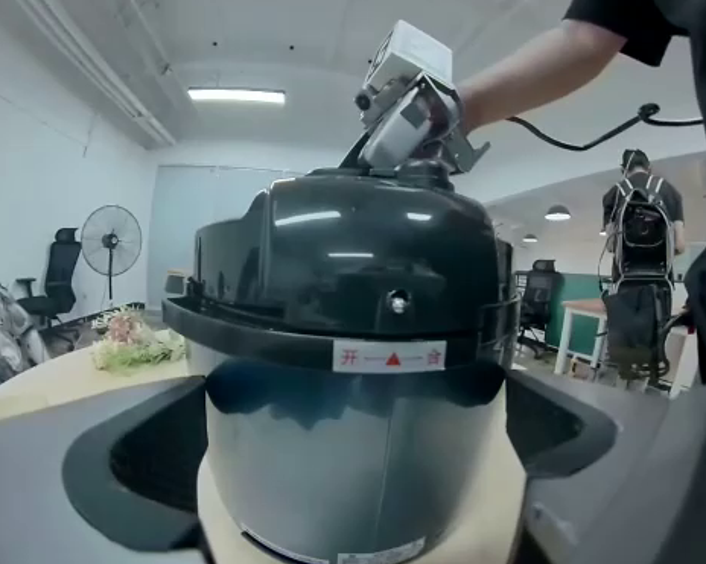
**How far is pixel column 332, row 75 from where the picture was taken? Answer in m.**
Looks like 2.593 m.

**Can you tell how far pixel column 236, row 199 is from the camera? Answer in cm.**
343.6 cm from the camera.

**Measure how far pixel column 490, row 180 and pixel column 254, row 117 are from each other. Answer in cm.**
Around 431.1 cm, point to point.

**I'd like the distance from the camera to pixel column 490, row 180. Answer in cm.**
Approximately 343.1 cm.

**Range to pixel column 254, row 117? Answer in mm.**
It's roughly 3313 mm from the lens.

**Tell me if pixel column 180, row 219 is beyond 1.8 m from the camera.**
yes

